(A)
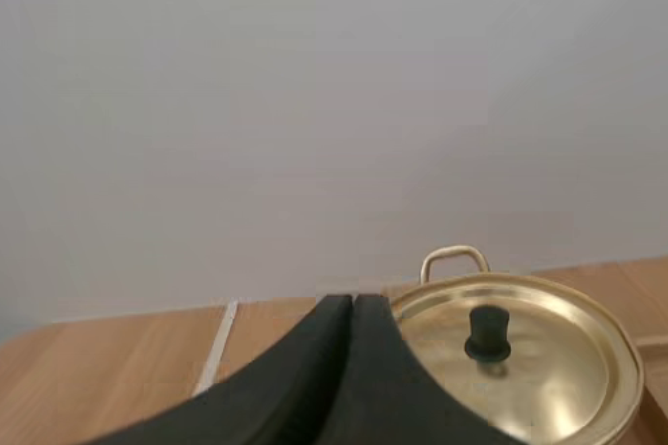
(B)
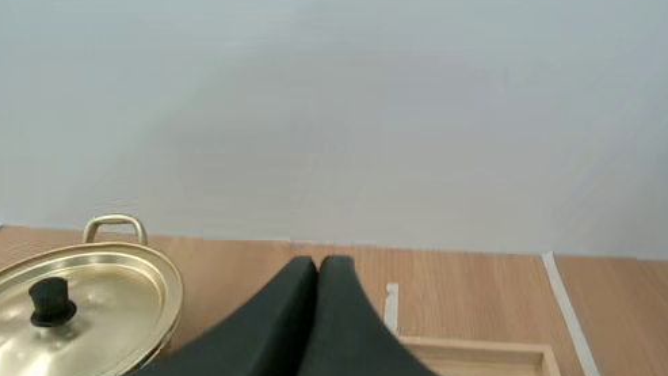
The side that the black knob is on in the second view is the left.
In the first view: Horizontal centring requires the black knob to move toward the left.
